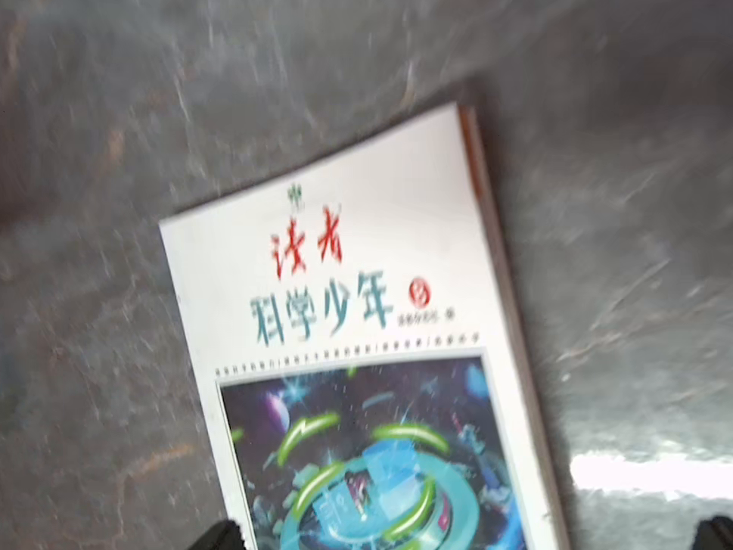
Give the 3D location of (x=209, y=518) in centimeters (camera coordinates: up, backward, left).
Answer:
(-13.5, -33.2, 9.0)

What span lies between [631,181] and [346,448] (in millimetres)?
175

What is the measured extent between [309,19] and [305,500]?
220 millimetres

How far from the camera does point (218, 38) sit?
0.890 feet

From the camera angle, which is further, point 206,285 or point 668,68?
point 206,285

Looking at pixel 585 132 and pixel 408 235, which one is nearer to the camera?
pixel 585 132

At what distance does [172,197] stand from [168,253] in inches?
1.16

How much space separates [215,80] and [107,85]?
0.088 metres

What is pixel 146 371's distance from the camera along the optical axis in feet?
1.139

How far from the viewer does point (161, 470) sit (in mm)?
352

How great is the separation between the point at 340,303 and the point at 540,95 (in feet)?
0.409

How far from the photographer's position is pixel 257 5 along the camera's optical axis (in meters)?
0.254

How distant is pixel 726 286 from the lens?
152 mm

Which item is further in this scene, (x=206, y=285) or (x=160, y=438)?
(x=160, y=438)

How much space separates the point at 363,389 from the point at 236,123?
13.9cm

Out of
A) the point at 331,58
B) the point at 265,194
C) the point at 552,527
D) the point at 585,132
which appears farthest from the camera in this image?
the point at 265,194

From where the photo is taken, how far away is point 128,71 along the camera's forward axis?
0.316m

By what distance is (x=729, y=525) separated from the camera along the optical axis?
0.081 metres

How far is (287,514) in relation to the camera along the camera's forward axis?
11.30 inches

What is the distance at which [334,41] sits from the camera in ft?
0.757

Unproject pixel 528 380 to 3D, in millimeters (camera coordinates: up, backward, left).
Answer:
(-40, -198, -66)

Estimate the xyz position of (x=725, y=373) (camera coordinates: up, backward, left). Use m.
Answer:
(-0.032, -0.155, -0.123)

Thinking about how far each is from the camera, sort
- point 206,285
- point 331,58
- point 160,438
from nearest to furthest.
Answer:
point 331,58 < point 206,285 < point 160,438
